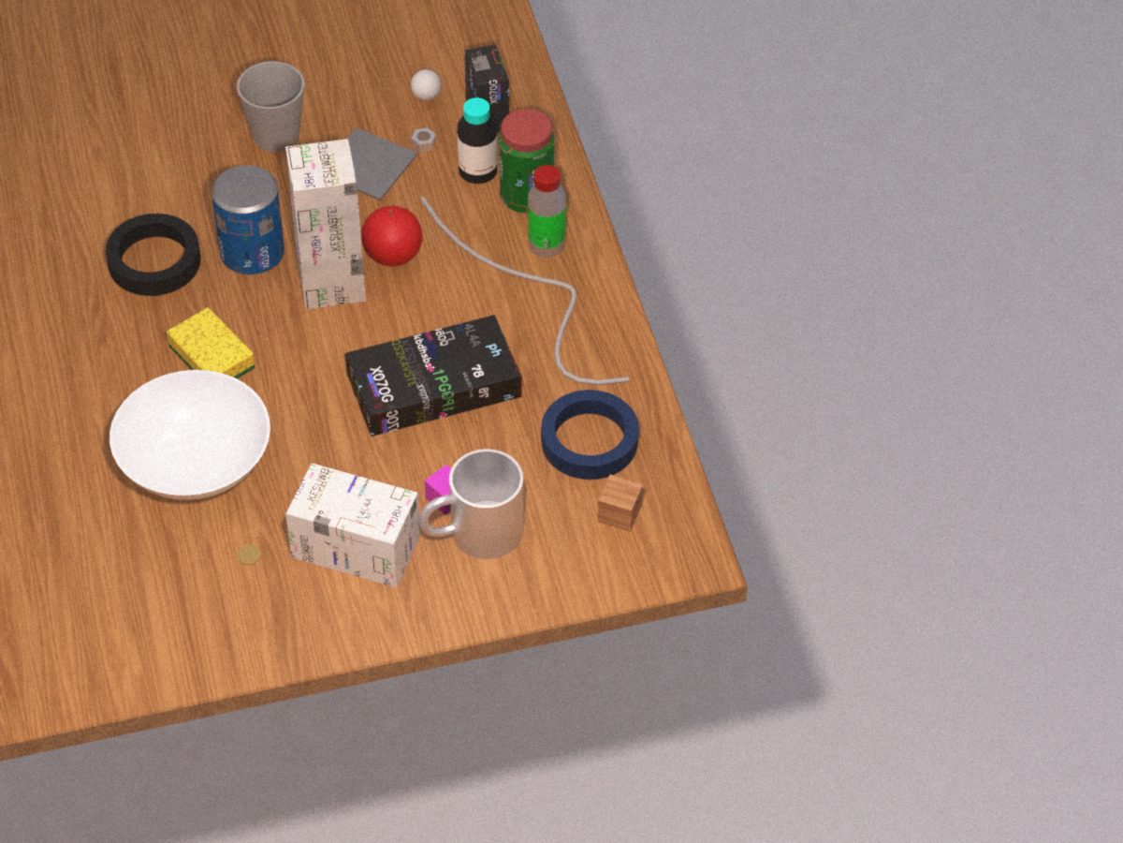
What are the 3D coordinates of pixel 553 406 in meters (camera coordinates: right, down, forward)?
(-0.009, -0.017, 2.823)

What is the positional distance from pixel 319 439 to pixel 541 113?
0.465m

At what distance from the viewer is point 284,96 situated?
3098 millimetres

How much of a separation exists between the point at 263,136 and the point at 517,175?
0.318 metres

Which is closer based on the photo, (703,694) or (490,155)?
(490,155)

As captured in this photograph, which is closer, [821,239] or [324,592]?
[324,592]

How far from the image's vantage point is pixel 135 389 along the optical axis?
9.397ft

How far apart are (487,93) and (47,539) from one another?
75.3 centimetres

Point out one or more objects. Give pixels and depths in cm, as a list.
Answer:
- bottle (546, 213): 293.3 cm

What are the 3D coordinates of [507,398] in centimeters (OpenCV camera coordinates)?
(-5.9, -2.5, 285.4)

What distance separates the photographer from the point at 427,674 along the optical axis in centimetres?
359.5

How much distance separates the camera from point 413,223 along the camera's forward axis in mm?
2947

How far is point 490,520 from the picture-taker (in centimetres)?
267.2

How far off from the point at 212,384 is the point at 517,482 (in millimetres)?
365

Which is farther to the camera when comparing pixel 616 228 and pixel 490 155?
pixel 616 228

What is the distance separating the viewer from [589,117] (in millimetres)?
4276

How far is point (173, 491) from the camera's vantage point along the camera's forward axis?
2.765 meters

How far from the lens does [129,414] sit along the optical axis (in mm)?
2792
